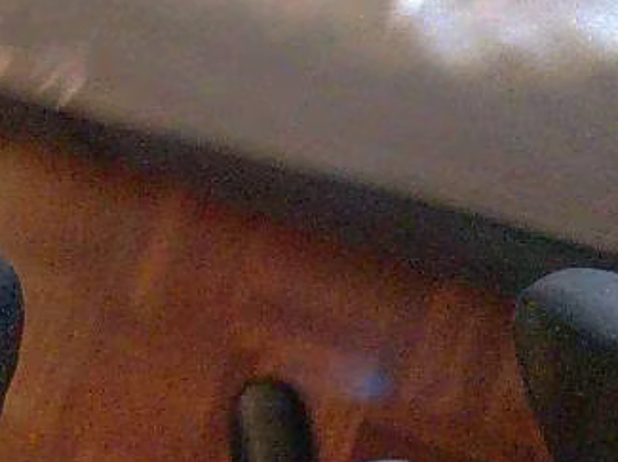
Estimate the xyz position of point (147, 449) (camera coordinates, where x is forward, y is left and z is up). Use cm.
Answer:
(63.6, 13.9, -18.8)

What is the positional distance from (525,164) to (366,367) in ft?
1.227

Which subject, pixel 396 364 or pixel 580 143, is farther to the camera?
pixel 396 364

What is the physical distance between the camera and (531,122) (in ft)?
0.901

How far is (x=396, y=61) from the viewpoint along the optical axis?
25.9 centimetres

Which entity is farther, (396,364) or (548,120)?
(396,364)

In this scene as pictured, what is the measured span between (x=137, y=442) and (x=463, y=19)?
0.502m

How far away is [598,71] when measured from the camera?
9.67 inches

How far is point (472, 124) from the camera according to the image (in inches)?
11.26

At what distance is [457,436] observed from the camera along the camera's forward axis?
0.651m

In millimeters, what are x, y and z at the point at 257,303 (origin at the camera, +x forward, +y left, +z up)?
(651, 45, -62)

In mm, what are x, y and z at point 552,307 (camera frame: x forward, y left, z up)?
(99, -30, -10)

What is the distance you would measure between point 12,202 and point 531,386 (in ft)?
2.021

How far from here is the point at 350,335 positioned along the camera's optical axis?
65.2 cm

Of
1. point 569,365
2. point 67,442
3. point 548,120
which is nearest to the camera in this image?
point 569,365

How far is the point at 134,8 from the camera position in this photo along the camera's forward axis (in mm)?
274

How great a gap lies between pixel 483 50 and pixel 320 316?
42.7 cm

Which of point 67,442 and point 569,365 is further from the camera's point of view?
point 67,442

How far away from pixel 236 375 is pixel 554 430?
564 mm

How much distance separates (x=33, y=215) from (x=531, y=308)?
0.606 meters

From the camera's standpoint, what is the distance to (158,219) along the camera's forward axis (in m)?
0.652

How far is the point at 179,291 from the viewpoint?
2.132ft

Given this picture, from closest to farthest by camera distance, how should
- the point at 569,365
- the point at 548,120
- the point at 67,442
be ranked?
the point at 569,365 < the point at 548,120 < the point at 67,442
